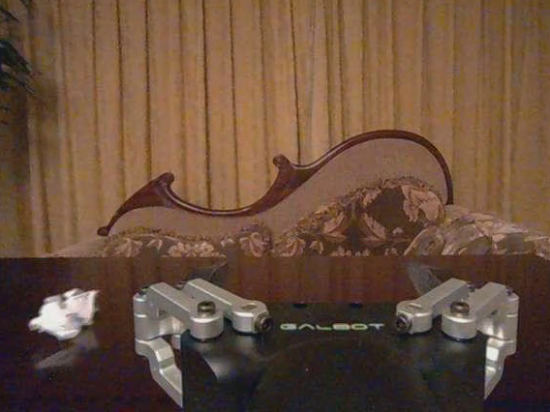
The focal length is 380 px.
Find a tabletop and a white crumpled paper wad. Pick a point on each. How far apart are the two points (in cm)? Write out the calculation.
Tabletop: at (111, 278), depth ≈ 53.8 cm
White crumpled paper wad: at (63, 313), depth ≈ 36.7 cm
Offset across the image ≈ 3.9 cm
Depth offset = 53.8 − 36.7 = 17.1 cm
Distance = √(offset across the image² + depth offset²) = √(3.9² + 17.1²) = 17.5 cm
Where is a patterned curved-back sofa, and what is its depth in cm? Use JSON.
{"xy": [363, 220], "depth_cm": 152.4}
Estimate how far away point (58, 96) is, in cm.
232.5
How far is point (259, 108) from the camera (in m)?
2.313
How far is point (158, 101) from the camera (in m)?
2.319
